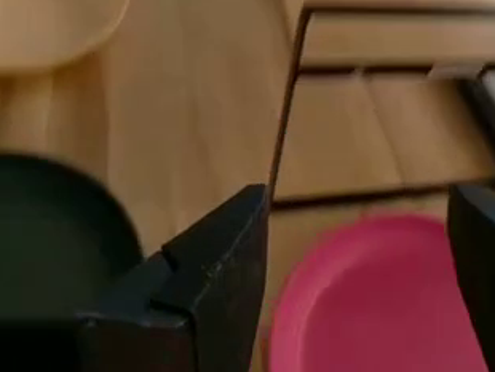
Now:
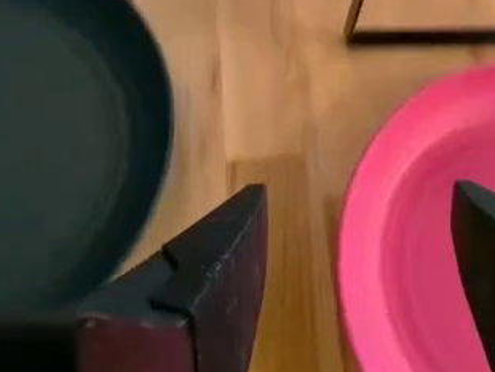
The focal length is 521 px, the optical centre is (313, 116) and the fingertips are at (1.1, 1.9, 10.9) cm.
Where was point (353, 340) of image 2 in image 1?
out of view
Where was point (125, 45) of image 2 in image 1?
[108, 227]
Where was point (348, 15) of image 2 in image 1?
[268, 187]
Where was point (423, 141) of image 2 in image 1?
[327, 277]
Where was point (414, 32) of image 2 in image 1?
[318, 197]
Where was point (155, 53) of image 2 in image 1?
[131, 230]
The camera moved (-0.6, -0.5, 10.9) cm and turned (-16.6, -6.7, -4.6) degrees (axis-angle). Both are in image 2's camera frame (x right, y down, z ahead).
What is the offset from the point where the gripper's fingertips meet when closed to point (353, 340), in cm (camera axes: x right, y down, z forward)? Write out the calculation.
Same point in image 1: out of view, so can't triangulate
Depth ≈ 20.3 cm
Right of the camera = (x − centre x) × depth / focal length = (353 − 313) × 20.3 / 521 = 1.6 cm
Down from the camera = (y − centre y) × depth / focal length = (340 − 116) × 20.3 / 521 = 8.7 cm
Offset = (right, down, depth) − fingertips = (1.6, 8.7, 20.3) − (1.1, 1.9, 10.9) = (0.5, 6.8, 9.4) cm
Would closing now pinch that exact spot? no
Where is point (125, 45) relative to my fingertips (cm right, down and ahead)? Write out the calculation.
Same point in image 1: (108, 227)
Lens distortion: small
Corrected for the turn = (108, 227) rotated by (16.6, 6.7, 4.6) degrees = (176, 60)
Disparity in x = 176 − 125 = 51 px
Pixels from centre = 176 − 313 = -137 px
Depth = (focal length × move right − pixels from centre × move ahead) / disparity = (521 × (-0.6) − (-137) × 10.9) / 51 = (-312.6 − (-1493.3)) / 51 = 1180.7 / 51 = 23.2 cm
Right of the camera = (x − centre x) × depth / focal length = (125 − 313) × 23.2 / 521 = -8.4 cm
Down from the camera = (y − centre y) × depth / focal length = (45 − 116) × 23.2 / 521 = -3.2 cm
Offset = (right, down, depth) − fingertips = (-8.4, -3.2, 23.2) − (1.1, 1.9, 10.9) = (-9.5, -5.1, 12.3) cm
Would closing now pinch that exact spot? no
